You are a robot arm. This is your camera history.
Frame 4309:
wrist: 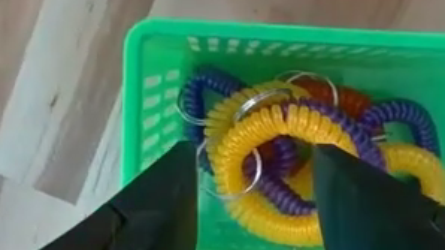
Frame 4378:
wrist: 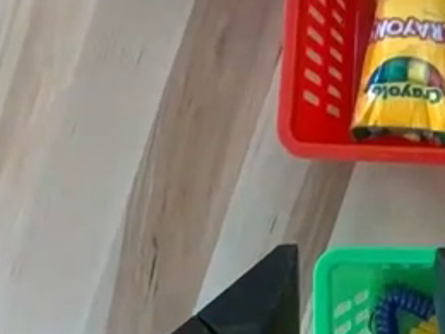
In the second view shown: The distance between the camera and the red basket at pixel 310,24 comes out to 7.1 inches.
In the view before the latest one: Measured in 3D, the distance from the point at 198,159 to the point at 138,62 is 2.6 inches.
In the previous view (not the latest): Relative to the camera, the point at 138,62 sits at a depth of 5.9 inches.
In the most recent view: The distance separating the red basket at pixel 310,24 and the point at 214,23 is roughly 2.7 inches.
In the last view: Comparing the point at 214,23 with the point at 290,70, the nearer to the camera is the point at 290,70.
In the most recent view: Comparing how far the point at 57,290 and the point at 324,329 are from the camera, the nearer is the point at 324,329.
